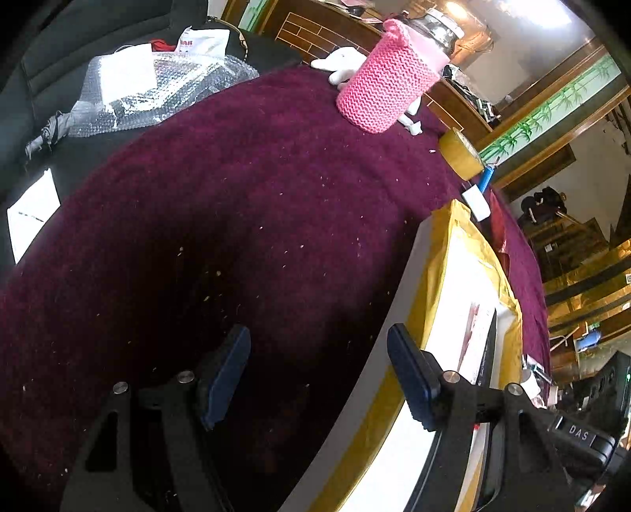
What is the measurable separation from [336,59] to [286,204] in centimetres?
29.9

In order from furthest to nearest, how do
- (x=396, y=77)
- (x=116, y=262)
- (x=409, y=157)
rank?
1. (x=409, y=157)
2. (x=396, y=77)
3. (x=116, y=262)

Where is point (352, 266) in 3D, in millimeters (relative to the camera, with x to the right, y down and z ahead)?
(26, 1, 173)

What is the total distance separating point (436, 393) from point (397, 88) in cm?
27.1

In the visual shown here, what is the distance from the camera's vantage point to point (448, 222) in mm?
164

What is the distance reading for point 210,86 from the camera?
1.663ft

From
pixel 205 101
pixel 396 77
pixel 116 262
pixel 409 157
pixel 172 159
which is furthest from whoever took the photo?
pixel 409 157

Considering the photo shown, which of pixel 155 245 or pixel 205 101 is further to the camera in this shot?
pixel 205 101

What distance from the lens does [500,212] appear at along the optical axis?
331mm

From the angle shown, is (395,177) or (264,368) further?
(395,177)

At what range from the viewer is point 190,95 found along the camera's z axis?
486 millimetres

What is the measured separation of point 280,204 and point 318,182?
45 millimetres

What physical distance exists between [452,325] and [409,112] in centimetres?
38.1

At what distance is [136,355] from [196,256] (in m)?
0.065

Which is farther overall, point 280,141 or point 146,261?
point 280,141

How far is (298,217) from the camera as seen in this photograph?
6.50 inches

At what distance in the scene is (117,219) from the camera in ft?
0.344

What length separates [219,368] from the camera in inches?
2.90

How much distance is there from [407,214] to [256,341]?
0.191 m

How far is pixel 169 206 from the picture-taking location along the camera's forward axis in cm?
12.4

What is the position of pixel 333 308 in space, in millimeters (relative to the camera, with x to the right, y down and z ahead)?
(11, 28, 154)

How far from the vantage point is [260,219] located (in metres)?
0.151

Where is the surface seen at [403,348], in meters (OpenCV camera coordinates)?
(0.036, 0.035, 0.093)
